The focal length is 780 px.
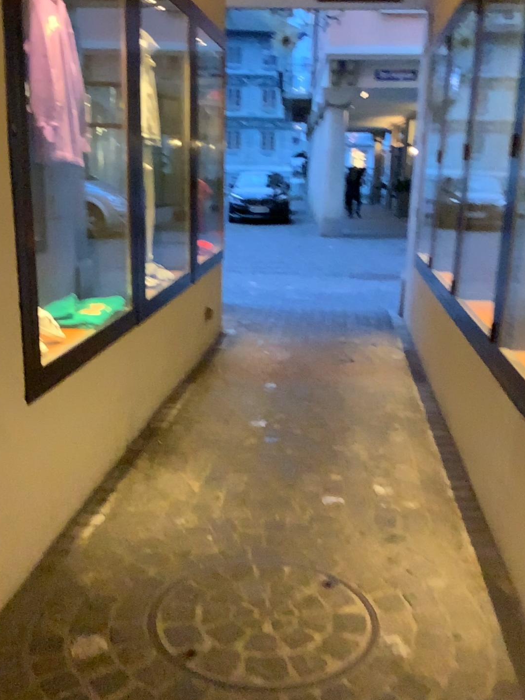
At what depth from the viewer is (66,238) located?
11.4ft

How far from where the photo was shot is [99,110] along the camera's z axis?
3432mm

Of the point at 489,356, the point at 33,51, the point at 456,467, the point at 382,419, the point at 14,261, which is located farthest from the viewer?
the point at 382,419

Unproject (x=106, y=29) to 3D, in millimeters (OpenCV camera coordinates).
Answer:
(-659, -1358, 3364)

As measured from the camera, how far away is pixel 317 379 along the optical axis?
4.65m

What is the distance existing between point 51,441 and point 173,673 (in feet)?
3.23

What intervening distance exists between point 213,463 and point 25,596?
1.22 meters

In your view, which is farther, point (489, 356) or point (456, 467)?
point (456, 467)

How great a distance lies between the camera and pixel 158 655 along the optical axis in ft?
6.66

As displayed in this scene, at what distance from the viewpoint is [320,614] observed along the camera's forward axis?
2.24 metres

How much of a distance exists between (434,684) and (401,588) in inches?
18.1

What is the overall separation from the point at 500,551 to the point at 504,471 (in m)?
0.27

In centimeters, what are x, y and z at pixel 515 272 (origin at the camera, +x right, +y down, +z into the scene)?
(93, -29, 288)

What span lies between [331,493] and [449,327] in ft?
3.09

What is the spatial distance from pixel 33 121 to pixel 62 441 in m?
1.23

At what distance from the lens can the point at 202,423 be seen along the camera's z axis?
12.9 feet

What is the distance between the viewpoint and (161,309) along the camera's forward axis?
4128mm

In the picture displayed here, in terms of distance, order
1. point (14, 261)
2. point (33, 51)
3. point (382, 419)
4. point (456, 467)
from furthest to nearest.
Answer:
1. point (382, 419)
2. point (456, 467)
3. point (33, 51)
4. point (14, 261)

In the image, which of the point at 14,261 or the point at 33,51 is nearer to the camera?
the point at 14,261

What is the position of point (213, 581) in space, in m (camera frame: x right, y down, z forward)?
(-0.15, 0.72, 2.41)

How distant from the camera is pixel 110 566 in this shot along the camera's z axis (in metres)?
2.49

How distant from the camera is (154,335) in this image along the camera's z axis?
157 inches

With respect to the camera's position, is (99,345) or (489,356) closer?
(489,356)
